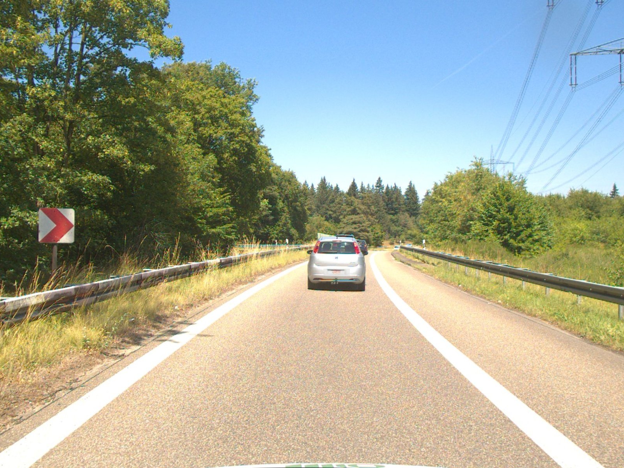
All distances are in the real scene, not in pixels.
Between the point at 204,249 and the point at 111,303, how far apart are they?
2669 cm

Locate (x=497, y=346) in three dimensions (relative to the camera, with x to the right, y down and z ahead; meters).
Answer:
(2.69, 1.56, 9.18)

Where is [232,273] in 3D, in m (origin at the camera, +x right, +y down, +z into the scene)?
(-2.47, 1.16, 19.47)

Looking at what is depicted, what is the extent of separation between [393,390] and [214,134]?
3441 cm

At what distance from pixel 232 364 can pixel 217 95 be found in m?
35.7

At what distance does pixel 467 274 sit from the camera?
77.4ft

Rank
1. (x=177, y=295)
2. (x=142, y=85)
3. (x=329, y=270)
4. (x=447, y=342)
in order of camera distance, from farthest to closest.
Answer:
1. (x=142, y=85)
2. (x=329, y=270)
3. (x=177, y=295)
4. (x=447, y=342)

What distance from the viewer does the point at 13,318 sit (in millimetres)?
6770

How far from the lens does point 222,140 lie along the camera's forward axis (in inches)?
1556

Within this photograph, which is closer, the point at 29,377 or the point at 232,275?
the point at 29,377

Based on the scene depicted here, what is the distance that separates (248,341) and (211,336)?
66cm

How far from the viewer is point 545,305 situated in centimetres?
1337

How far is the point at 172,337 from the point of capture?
9183 mm

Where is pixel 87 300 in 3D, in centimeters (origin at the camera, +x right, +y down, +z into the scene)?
(-298, 84, 832)

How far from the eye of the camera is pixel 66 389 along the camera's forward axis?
19.6ft

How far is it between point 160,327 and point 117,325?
1.61 metres

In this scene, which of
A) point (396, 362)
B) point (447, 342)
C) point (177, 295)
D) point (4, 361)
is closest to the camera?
point (4, 361)

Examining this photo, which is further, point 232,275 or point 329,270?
point 232,275

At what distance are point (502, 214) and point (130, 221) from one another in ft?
111

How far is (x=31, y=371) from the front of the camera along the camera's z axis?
628cm

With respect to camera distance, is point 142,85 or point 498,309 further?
point 142,85

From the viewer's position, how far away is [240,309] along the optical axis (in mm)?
12895

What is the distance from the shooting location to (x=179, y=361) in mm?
7504
